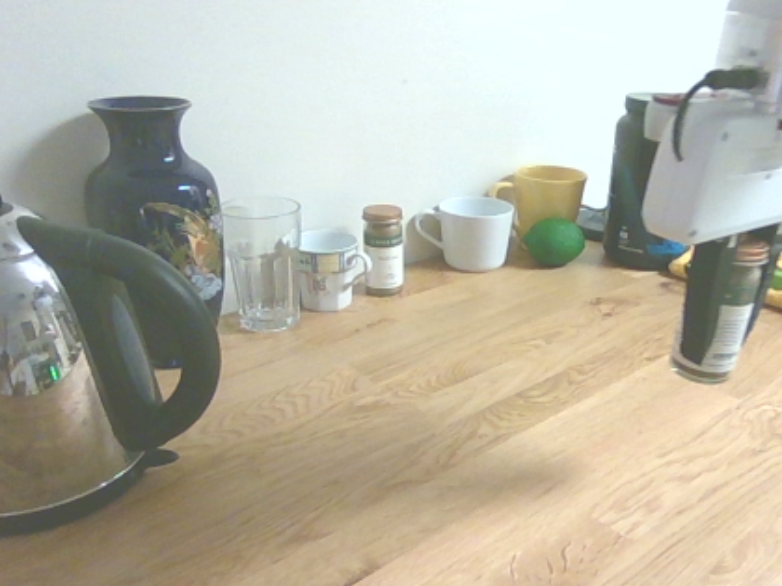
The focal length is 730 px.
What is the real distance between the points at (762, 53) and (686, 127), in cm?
6.9
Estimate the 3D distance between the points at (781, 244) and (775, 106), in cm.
11.9
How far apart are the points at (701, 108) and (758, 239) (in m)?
0.145
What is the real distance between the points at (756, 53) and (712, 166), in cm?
7.6
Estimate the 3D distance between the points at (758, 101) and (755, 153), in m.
0.032
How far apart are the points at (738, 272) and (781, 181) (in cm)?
8.5
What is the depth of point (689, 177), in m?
0.411
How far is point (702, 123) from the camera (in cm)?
40.4
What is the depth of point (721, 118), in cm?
40.1
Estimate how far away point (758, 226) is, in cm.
51.3
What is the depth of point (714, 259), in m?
0.478
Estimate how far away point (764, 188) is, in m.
0.458
